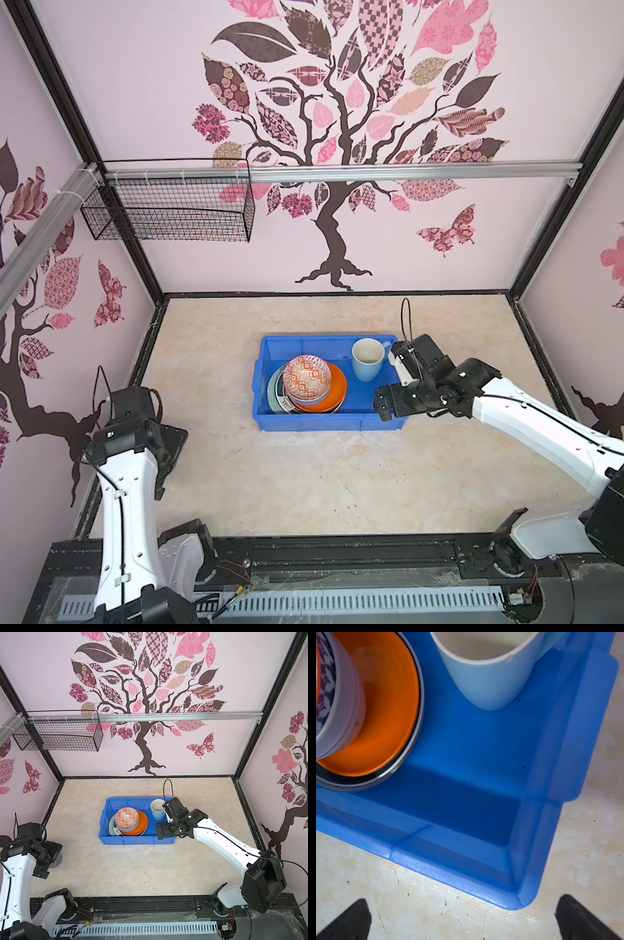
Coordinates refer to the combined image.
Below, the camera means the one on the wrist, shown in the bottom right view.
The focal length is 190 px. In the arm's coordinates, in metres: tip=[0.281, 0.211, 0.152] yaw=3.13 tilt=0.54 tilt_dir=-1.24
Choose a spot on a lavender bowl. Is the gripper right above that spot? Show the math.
Lavender bowl: pixel (341, 721)
Where the gripper would land: (474, 873)
Error right in the picture ~ -0.110 m
Error up in the picture ~ 0.113 m
Picture right, in the arm's axes = (cos(yaw), sin(yaw)) = (cos(3.13), sin(3.13)) = (-1.000, 0.012)
Picture up, in the arm's axes = (-sin(yaw), cos(yaw)) = (-0.012, -1.000)
Move = error right * picture right + error up * picture up = -0.110 * (-1.000, 0.012) + 0.113 * (-0.012, -1.000) = (0.109, -0.114) m
Target = tip + move = (0.281, 0.211) + (0.109, -0.114) = (0.390, 0.097) m
Length of the move = sqrt(0.109**2 + (-0.114)**2) = 0.158 m
Lined up (within 0.02 m)? 0.158 >= 0.02, so no
